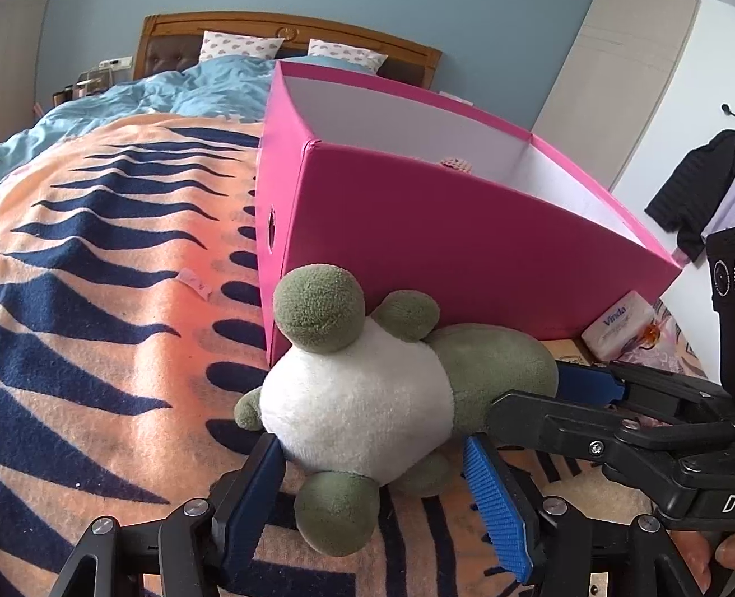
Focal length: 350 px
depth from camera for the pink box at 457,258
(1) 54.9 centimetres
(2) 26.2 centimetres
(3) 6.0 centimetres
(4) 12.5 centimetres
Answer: 4
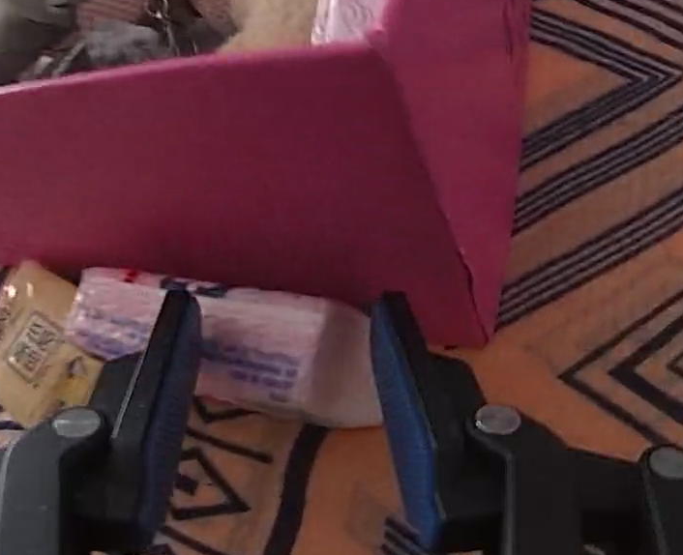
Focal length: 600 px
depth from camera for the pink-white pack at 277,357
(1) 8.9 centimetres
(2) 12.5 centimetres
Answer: 2
